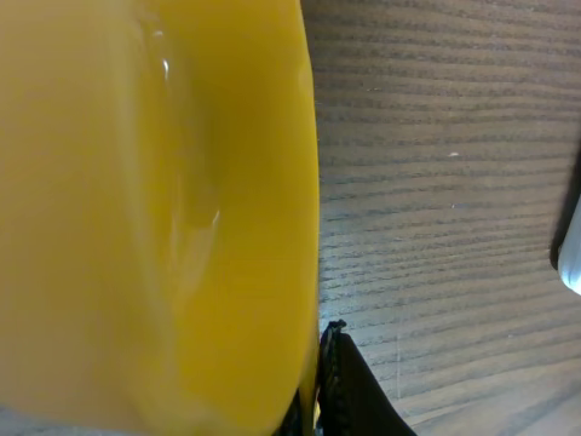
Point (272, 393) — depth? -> 66mm
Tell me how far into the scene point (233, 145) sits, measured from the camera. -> 81mm
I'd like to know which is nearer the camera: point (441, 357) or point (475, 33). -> point (475, 33)
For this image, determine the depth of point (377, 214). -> 101mm
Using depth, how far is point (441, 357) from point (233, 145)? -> 100mm
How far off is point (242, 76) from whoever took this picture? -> 77mm
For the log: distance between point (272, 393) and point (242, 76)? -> 58mm
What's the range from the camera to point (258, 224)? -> 87mm
